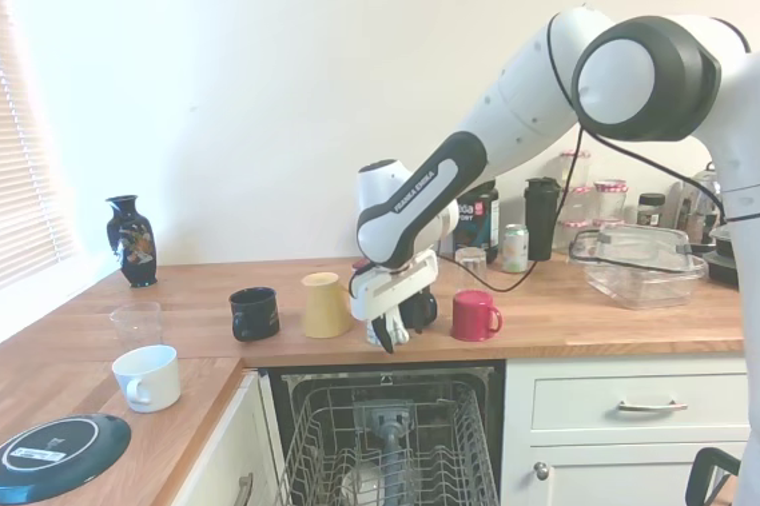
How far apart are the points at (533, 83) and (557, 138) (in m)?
0.082
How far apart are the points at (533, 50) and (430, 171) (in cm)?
17.7
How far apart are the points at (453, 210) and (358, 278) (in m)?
0.198
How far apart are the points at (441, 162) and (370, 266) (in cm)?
28.8
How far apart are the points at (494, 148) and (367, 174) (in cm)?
26.0
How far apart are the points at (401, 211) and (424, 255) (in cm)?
25.2
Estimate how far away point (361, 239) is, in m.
0.791
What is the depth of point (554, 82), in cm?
57.2
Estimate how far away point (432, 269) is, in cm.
101.4
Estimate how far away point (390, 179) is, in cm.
84.5
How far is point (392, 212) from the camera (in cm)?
74.2
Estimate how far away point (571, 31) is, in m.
0.549
